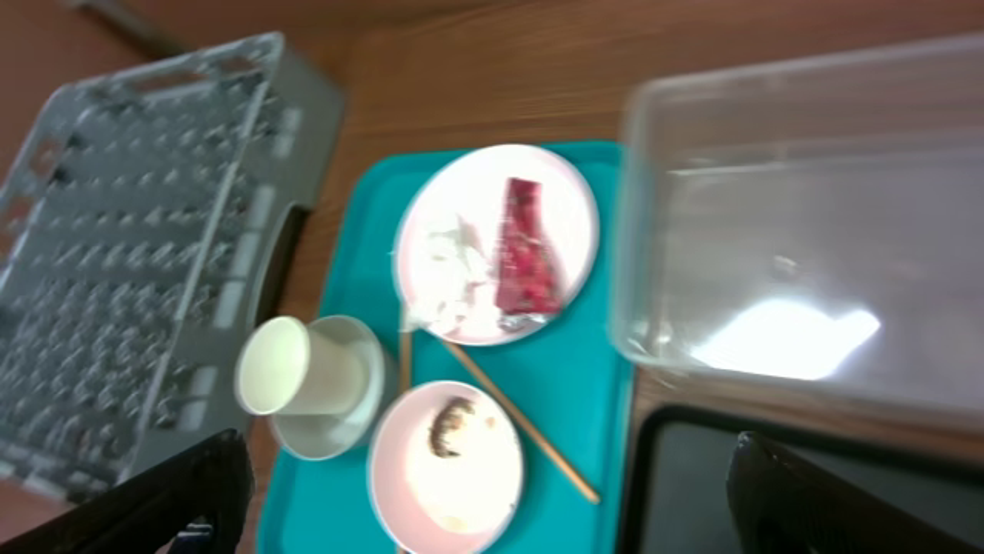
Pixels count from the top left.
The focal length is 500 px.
1. Looking at the photo, should the gripper move up or down to decrease its distance from the small plate at [415, 531]?
down
2. Which direction, right or left, would a robot push the red wrapper to get it to the white bowl at [315, 437]?
left
3. which side of the image does the small plate at [415, 531] need to move toward to line up with the gripper?
right
4. The red wrapper is the goal: which vertical direction on screen gets the small plate at [415, 531] there?
up
5. In the image, should the white bowl at [315, 437] move up or down to reach the small plate at [415, 531]?
down
